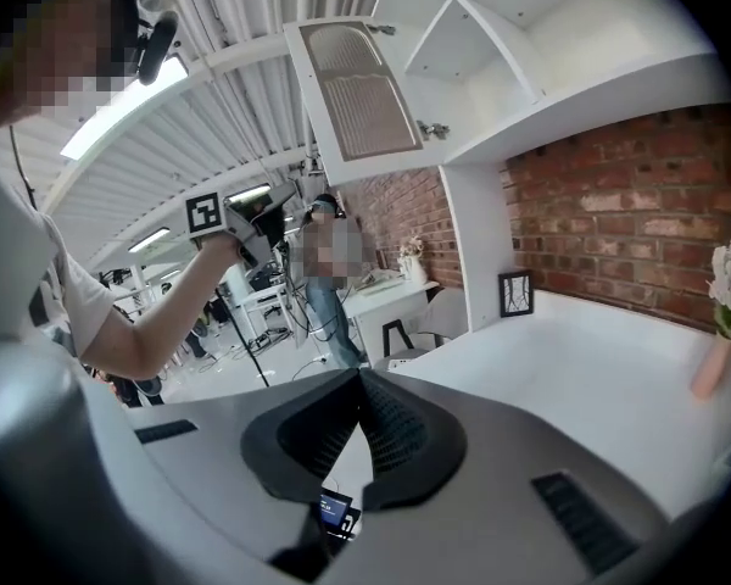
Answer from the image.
Q1. Is the spot at (496, 152) located more distant from the camera compared to the spot at (295, 155)? Write 1 for yes and 0 for no.
A1. 0

Q2. depth from camera for the spot at (347, 202)
I need it in meters.
A2. About 2.77 m from the camera.

Q3. Now find how far the spot at (228, 193) is from the spot at (486, 306). I need it in meters.
A3. About 4.39 m apart.

Q4. how far away is the spot at (486, 306) from the camera in this shot
I need it in meters.
A4. Roughly 0.54 m from the viewpoint.

Q5. Need to know the nearer one: the spot at (228, 193) or the spot at (368, 234).
A5. The spot at (368, 234).

Q6. What is the depth value of the spot at (196, 304), in meters?
A6. Around 0.23 m.

